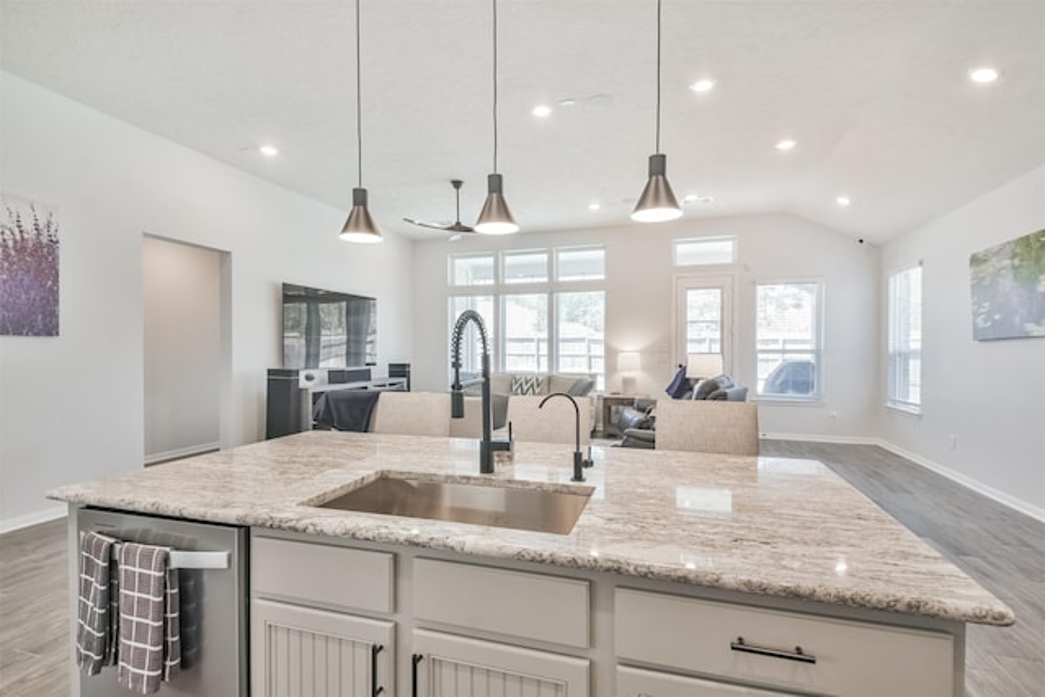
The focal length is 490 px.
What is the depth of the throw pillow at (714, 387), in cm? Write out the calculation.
Edges: (691, 394), (733, 384)
Real size ≈ 40.3 cm
Apparent size = sqrt((733 - 691)^2 + (394 - 384)^2) = 43 px
Distance = focal length * real size / apparent size = 490 * 40.3 / 43 = 459.2 cm
